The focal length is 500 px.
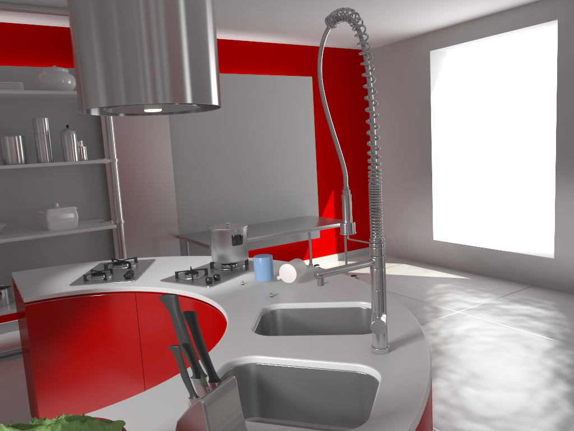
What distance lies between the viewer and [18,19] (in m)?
4.05

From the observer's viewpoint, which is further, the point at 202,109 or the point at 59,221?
the point at 59,221

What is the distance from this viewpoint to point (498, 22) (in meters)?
4.74

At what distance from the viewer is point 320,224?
4.85 metres

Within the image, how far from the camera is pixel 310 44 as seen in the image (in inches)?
224

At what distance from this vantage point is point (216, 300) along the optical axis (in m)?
1.90

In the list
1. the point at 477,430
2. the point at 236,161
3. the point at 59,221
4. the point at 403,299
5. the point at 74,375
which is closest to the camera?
the point at 74,375

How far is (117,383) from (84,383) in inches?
5.6

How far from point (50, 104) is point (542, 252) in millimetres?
4658

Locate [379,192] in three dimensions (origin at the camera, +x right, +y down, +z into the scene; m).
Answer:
(0.24, -0.06, 1.28)

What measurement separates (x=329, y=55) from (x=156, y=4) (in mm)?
4221

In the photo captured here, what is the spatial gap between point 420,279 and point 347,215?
13.3 feet

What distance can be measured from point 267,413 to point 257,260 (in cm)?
77

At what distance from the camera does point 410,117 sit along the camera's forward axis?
19.0ft

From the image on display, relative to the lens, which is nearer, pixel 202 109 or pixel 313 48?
pixel 202 109

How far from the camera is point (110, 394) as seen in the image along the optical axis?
225 cm

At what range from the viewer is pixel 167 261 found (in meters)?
2.64

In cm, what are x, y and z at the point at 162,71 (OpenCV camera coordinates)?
(-51, -59, 203)

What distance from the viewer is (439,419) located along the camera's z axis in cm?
258

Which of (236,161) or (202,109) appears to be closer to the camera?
(202,109)

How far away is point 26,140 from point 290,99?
2.60 m

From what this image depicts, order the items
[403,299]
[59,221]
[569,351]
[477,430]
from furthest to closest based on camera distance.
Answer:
[403,299] > [59,221] > [569,351] > [477,430]

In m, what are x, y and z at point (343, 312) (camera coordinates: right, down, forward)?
(0.20, 0.35, 1.80)
